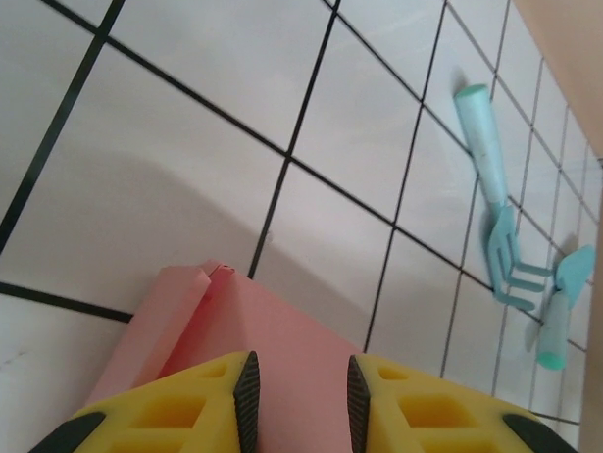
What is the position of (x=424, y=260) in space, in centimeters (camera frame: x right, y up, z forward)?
(9.2, -2.5, 29.2)

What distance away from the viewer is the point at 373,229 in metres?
0.254

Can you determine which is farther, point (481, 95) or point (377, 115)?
point (481, 95)

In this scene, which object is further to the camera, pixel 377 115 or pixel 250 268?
pixel 377 115

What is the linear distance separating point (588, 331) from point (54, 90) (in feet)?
2.340

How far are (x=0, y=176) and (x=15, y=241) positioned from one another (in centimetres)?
2.3

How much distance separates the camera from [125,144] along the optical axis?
155 mm

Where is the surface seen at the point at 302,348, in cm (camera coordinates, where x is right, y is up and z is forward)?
(0.0, -5.3, 16.7)

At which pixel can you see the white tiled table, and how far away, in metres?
[183, 111], 0.172 metres

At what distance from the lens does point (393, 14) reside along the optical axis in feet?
0.896

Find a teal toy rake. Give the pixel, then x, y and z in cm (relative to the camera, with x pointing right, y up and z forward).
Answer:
(491, 189), at (16.8, 3.2, 34.3)

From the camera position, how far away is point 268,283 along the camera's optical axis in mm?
199

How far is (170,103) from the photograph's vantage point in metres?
0.168

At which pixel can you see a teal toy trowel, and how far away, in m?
(560, 307), 0.449 m

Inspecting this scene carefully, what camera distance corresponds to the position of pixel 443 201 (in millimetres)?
312

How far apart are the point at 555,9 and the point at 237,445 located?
552 mm

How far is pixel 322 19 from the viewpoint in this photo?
22.8cm

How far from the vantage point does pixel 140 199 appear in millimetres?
159

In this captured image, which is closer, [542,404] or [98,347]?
[98,347]

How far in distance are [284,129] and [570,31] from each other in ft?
1.475

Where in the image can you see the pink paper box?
(272,322)
